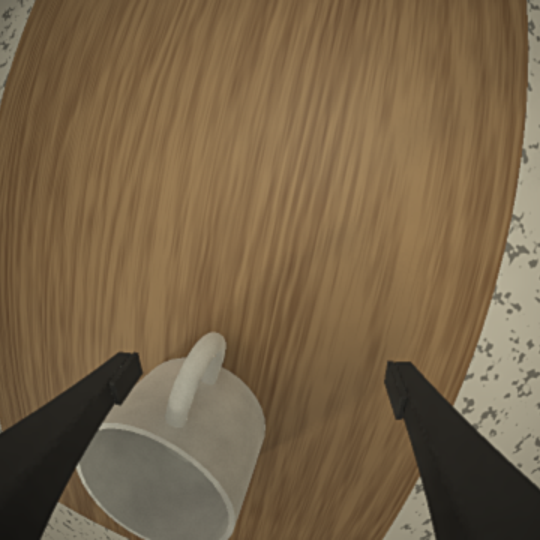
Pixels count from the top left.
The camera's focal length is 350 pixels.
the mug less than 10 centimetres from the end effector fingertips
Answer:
Yes.
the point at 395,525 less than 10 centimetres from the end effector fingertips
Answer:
No.
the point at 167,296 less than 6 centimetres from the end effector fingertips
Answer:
No.
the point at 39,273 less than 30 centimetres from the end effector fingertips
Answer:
Yes.
